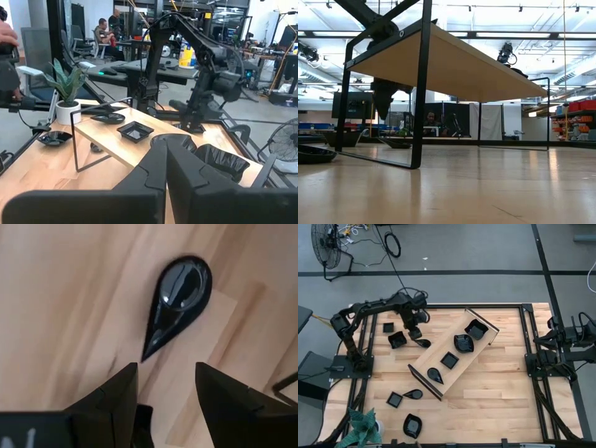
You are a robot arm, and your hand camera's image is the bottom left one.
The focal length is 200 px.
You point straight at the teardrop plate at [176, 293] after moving 0.011 m right and 0.034 m up.
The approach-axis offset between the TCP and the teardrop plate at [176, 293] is 0.068 m.
